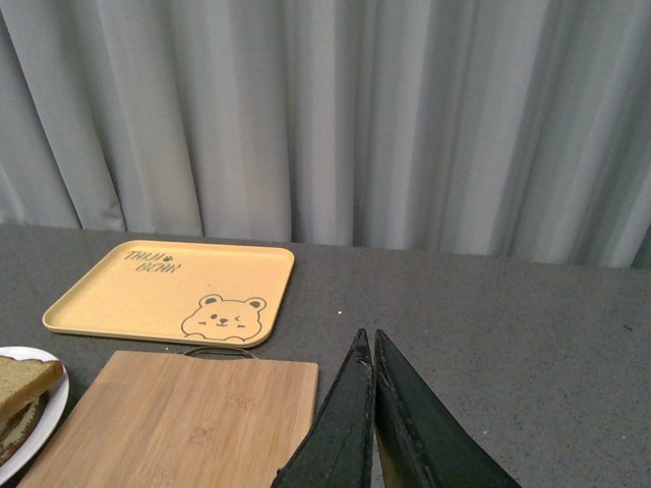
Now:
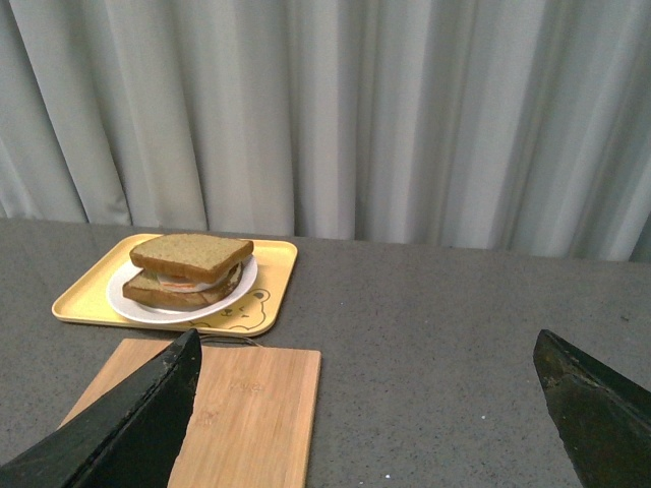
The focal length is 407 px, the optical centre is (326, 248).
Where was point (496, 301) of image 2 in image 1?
[497, 310]
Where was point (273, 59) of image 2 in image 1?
[269, 63]
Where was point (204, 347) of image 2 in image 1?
[199, 359]
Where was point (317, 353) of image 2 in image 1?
[315, 365]
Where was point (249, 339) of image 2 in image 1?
[245, 350]
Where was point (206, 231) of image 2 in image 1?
[202, 237]
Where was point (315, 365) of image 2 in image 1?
[313, 378]
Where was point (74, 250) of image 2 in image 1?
[67, 257]
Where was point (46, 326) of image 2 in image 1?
[36, 337]
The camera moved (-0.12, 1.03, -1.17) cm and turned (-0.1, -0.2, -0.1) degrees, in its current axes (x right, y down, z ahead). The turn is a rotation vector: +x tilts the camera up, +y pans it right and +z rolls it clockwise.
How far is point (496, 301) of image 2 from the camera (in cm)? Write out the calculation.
Same point in image 1: (497, 310)
Lens distortion: small
Without the rotation = (497, 310) rotated by (0.1, 0.2, 0.1) degrees = (499, 310)
Disparity in y = 310 − 301 = 9 px, too small to triangulate
Estimated depth ≈ 57.1 cm
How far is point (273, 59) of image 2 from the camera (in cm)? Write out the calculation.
Same point in image 1: (269, 63)
Lens distortion: small
Without the rotation = (269, 63) rotated by (0.1, 0.2, 0.1) degrees = (271, 62)
Disparity in y = 62 − 59 = 3 px, too small to triangulate
Estimated depth ≈ 58.8 cm
